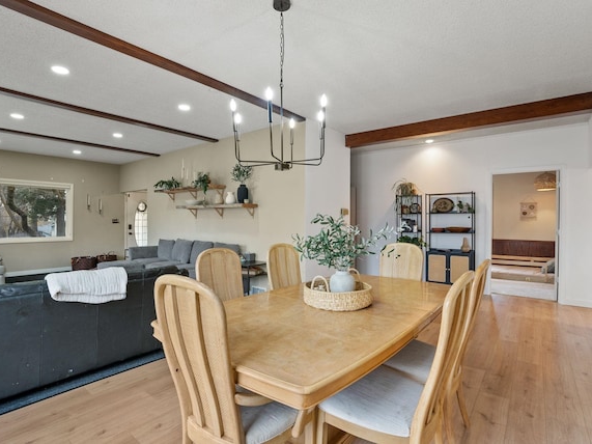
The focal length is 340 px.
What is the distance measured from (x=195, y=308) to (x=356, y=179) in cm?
604

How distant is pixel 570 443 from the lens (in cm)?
195

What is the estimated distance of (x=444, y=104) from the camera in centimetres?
410

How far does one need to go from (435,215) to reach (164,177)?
17.8 ft

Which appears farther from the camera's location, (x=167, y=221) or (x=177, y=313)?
(x=167, y=221)

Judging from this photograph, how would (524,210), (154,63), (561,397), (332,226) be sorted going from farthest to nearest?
(524,210), (154,63), (561,397), (332,226)

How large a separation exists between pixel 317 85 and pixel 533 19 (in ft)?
5.90

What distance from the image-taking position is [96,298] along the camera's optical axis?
2507 millimetres

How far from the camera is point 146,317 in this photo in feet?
9.41

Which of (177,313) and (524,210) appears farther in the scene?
(524,210)

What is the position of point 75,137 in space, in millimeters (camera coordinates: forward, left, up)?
(5672, 3765, 1438)

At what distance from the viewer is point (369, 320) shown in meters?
1.73

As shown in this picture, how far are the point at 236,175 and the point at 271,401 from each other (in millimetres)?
4489

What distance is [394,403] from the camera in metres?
1.44

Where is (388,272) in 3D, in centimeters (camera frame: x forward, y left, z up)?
(314, -84, -46)

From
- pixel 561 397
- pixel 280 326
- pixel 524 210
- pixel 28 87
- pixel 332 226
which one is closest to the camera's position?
pixel 280 326

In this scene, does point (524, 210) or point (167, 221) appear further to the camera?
point (524, 210)

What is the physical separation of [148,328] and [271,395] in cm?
216

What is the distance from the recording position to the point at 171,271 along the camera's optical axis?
2.94 m

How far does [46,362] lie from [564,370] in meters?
4.00

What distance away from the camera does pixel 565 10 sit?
232 cm

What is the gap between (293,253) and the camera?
294 cm

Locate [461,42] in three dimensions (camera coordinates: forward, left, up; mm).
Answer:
(2691, -1287, 1399)
